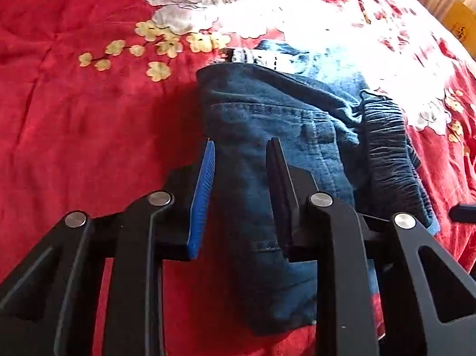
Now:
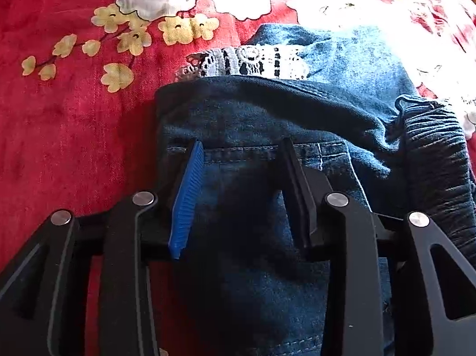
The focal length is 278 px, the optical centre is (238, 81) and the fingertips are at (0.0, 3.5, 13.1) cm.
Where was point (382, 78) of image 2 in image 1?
[345, 81]
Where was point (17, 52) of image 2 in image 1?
[73, 49]
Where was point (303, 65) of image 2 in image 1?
[291, 67]
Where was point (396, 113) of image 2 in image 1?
[358, 102]
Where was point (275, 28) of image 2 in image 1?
[271, 43]
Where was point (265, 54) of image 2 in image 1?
[267, 57]
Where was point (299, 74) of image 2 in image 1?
[290, 72]
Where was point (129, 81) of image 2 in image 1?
[168, 74]
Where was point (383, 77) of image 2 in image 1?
[346, 80]
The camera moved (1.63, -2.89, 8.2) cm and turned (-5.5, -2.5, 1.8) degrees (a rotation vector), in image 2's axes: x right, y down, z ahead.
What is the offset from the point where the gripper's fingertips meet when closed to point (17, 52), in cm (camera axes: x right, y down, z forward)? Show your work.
Same point in image 1: (73, 49)
Lens distortion: too large to triangulate
Depth by eye ≈ 16.6 cm
Right of the camera ≈ -17.3 cm
Down from the camera ≈ -2.3 cm
Offset = (right, down, depth) - fingertips = (-17.3, -2.3, 16.6) - (0.0, 3.5, 13.1) = (-17.3, -5.8, 3.5) cm
Between the fingers? no
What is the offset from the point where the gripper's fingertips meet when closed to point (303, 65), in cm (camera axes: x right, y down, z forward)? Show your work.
Same point in image 1: (291, 67)
Lens distortion: small
With the camera's turn undone = (291, 67) rotated by (5.5, 2.5, -1.8) degrees = (303, 38)
Disparity in y = 38 - 65 = -27 px
Pixels from centre = 38 - 81 = -43 px
Depth = (focal length × move down - pixels from centre × move ahead) / disparity = (278 × (-2.89) - (-43) × 8.2) / (-27) = (-803.42 - (-352.6)) / (-27) = -450.82 / (-27) = 16.7 cm
Right of the camera = (x - centre x) × depth / focal length = (303 - 238) × 16.7 / 278 = 3.9 cm
Down from the camera = (y - centre y) × depth / focal length = (65 - 81) × 16.7 / 278 = -1.0 cm
Offset = (right, down, depth) - fingertips = (3.9, -1.0, 16.7) - (0.0, 3.5, 13.1) = (3.9, -4.5, 3.6) cm
Between the fingers? no
